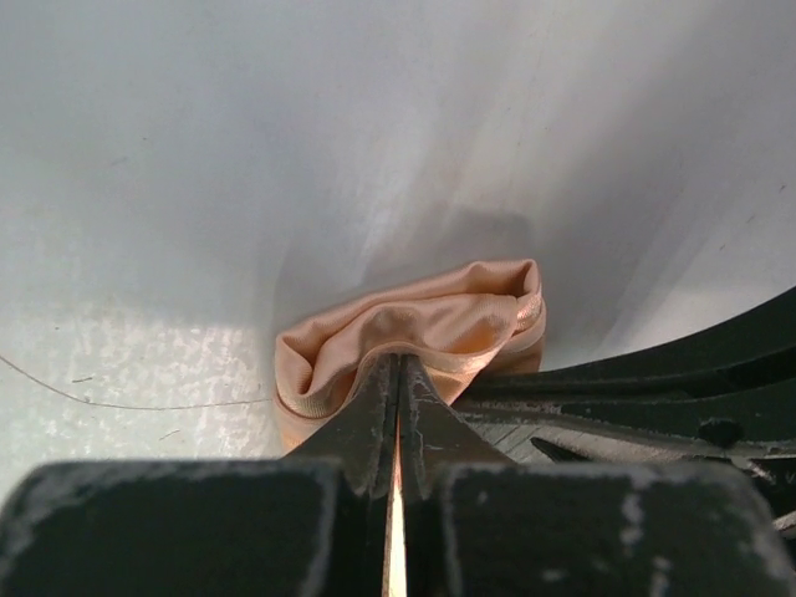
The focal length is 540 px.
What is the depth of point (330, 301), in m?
0.14
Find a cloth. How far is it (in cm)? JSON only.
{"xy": [463, 317], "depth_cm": 14.3}
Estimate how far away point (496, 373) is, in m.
0.16
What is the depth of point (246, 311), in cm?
12.8
